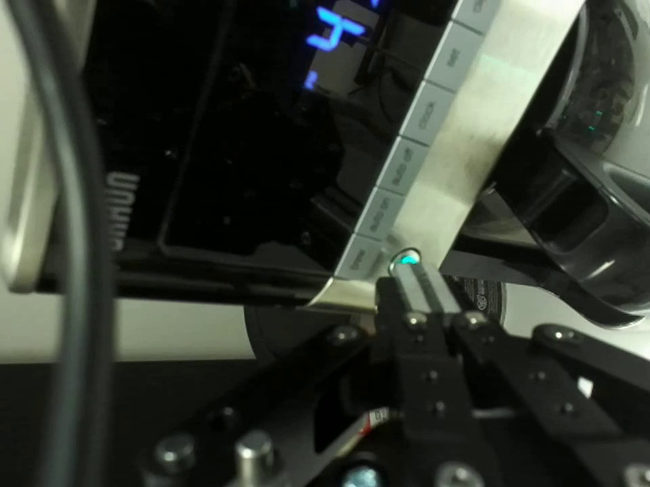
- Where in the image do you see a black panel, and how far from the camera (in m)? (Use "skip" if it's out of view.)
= (x=256, y=161), 0.128 m
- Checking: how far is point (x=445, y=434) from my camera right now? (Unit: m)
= 0.082
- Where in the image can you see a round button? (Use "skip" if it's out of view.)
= (x=408, y=258)
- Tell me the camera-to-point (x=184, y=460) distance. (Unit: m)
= 0.082
